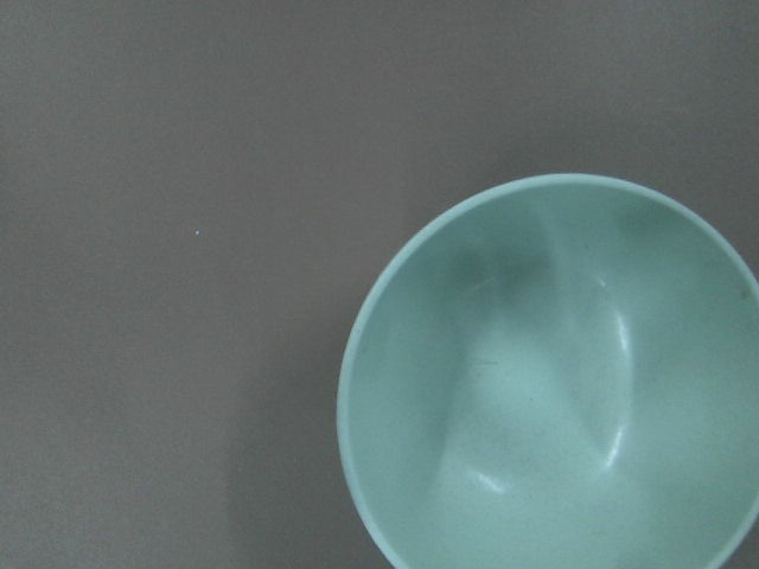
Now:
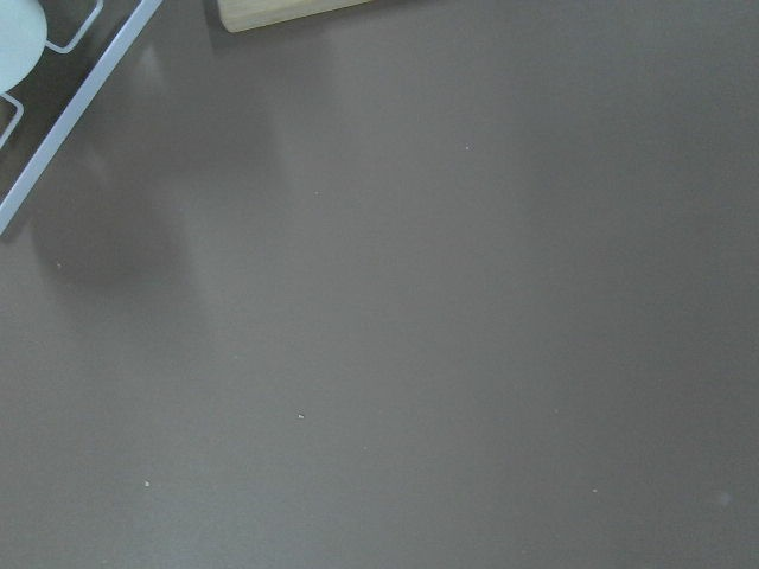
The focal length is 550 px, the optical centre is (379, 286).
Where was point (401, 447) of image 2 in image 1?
out of view
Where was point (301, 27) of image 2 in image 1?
out of view
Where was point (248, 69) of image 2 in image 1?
out of view
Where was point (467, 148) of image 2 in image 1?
[195, 234]
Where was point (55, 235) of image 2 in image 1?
out of view
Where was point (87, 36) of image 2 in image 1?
out of view
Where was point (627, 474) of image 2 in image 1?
out of view
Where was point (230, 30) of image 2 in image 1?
out of view
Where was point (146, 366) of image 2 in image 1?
out of view
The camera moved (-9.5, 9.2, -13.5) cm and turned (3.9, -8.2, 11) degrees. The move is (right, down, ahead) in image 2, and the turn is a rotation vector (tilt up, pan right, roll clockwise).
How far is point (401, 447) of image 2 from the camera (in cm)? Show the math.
Same point in image 1: out of view, so can't triangulate
Depth by eye ≈ 34.2 cm
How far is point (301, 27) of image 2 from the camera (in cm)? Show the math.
Same point in image 1: out of view, so can't triangulate
Depth by eye ≈ 35.4 cm
